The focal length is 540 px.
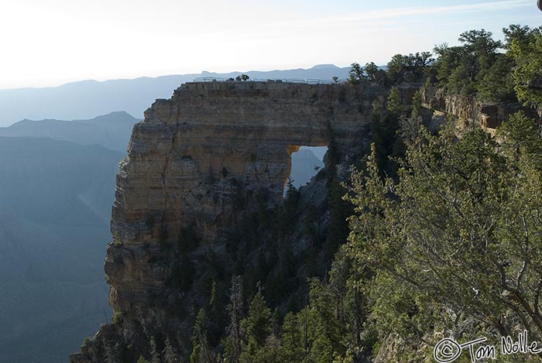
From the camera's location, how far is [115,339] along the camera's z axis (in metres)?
53.3

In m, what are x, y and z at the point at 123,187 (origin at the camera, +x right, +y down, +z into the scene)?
(-14.82, 0.62, 54.38)

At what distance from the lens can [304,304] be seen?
34438mm

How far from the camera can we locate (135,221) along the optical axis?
54.7m

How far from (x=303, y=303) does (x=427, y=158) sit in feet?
76.7

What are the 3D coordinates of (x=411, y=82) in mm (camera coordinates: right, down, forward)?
(13346, -9412, 51406)

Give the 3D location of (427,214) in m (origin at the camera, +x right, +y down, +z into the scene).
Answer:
(3.49, 0.72, 12.05)

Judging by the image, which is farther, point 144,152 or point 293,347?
point 144,152

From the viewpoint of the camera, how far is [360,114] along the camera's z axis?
5134cm

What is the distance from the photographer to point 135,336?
170 ft

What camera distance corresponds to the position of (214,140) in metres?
54.1

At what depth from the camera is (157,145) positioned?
177 ft

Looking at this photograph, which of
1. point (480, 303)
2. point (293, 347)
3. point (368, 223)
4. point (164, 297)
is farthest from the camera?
point (164, 297)

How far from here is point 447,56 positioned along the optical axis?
150 feet

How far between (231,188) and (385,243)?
1632 inches

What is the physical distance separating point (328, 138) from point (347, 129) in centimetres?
196

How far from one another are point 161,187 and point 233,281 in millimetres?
21142

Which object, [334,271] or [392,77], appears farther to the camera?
[392,77]

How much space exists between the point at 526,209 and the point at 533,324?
2.72m

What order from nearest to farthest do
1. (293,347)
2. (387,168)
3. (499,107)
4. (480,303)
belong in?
(480,303) → (293,347) → (499,107) → (387,168)

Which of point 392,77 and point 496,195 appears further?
point 392,77

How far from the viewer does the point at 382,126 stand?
45.9 m

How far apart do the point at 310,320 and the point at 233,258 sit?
21.5 m
